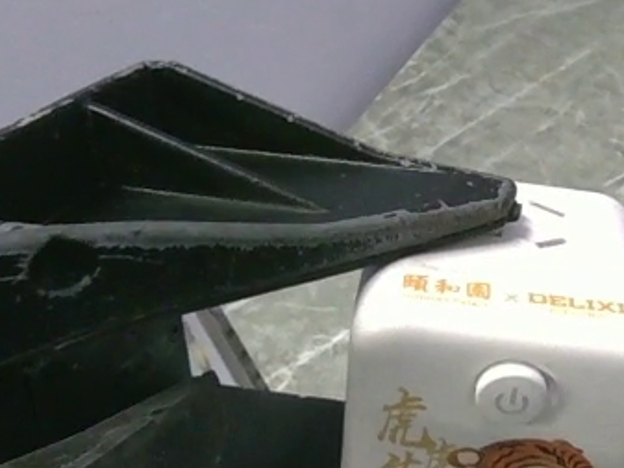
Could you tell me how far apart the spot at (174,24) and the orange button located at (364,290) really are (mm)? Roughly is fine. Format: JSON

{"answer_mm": null}

Tell me the distance from the camera to the power button. In mm, please. Roughly is fine. Format: JSON

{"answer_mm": 129}

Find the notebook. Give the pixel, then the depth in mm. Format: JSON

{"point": null, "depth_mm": null}

Depth to the spot at (260,163), please. In mm, please. Roughly is fine. Format: JSON

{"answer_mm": 162}

How far is the spot at (93,124) to the spot at (115,67) (mm)? Roughly is fine. Format: JSON

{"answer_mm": 427}

